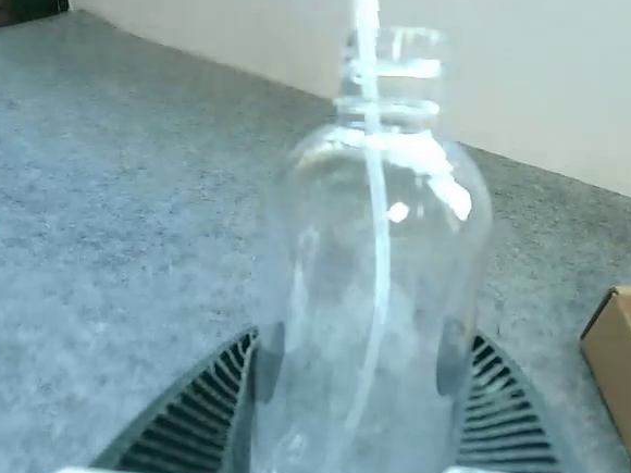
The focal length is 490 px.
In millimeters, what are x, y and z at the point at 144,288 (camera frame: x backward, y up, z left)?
(-273, -29, 94)

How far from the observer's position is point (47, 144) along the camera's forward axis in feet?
1.27

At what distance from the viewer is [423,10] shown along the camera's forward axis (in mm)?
410

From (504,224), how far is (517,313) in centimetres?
8.9

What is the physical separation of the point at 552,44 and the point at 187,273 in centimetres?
31.6

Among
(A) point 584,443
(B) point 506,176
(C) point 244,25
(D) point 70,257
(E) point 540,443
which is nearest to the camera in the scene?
(E) point 540,443

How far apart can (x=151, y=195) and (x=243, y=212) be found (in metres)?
0.07

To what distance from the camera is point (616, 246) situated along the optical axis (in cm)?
33.4

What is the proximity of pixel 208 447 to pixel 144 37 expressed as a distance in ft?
2.03

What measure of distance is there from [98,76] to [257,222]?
28.7 centimetres

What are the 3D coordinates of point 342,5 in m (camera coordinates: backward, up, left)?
(-0.449, 0.210, -0.024)

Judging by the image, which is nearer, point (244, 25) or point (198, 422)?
point (198, 422)

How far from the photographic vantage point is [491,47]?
0.40m

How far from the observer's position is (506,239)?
0.33 m

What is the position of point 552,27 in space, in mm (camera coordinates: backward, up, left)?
(-365, 157, -178)

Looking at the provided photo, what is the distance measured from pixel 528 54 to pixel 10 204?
388mm

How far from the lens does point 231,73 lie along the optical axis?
533 millimetres

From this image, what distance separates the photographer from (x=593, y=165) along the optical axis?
39.4cm

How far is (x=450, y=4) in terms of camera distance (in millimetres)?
397

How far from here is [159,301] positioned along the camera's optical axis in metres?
0.27

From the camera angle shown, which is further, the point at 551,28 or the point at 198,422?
the point at 551,28

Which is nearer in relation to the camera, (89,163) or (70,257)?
(70,257)

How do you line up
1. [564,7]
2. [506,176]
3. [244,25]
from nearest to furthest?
[564,7]
[506,176]
[244,25]
